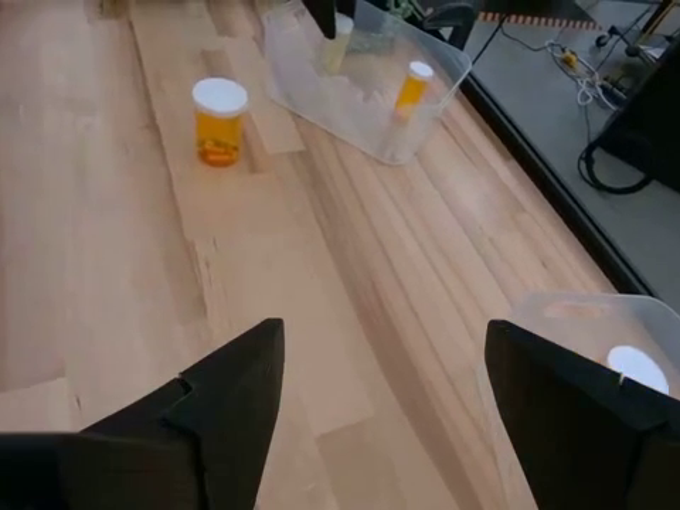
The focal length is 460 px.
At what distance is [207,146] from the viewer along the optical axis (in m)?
0.411

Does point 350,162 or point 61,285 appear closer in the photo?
point 61,285

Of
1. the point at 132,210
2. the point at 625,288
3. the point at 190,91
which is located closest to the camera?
the point at 132,210

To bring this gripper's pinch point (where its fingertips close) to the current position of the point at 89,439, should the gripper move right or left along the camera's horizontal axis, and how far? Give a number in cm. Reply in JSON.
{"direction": "left", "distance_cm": 3.4}

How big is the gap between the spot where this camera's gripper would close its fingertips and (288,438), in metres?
0.220

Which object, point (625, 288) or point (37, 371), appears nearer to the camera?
point (37, 371)

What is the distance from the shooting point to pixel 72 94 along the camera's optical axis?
0.443 metres

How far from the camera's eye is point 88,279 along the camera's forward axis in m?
0.333

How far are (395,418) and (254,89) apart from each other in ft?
1.238

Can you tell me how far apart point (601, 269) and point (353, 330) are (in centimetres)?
28.6

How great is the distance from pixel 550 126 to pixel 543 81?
0.433m

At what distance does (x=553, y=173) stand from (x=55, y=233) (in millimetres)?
494

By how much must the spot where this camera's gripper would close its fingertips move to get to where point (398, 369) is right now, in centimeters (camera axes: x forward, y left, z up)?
(23.8, -3.2, -6.7)

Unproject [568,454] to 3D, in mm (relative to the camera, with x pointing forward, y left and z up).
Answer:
(73, -37, -32)

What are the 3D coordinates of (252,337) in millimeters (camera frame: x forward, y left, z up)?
(93, 17, -17)

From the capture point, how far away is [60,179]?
0.380 m

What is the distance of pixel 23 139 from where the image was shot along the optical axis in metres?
0.397

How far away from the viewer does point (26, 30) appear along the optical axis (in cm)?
48.3

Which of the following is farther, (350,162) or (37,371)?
(350,162)

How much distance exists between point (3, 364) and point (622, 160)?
243.8cm

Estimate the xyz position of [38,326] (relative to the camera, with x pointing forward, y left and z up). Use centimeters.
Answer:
(30.5, 19.9, -4.7)

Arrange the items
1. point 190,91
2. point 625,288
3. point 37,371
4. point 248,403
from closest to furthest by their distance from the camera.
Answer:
point 248,403 < point 37,371 < point 625,288 < point 190,91

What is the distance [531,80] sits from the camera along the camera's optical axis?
244.3cm

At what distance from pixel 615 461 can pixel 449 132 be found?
524 millimetres

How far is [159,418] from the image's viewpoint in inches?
2.40

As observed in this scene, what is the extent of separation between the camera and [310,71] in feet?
1.540

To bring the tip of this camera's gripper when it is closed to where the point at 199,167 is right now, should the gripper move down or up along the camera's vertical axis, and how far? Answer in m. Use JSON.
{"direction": "up", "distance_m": 0.099}
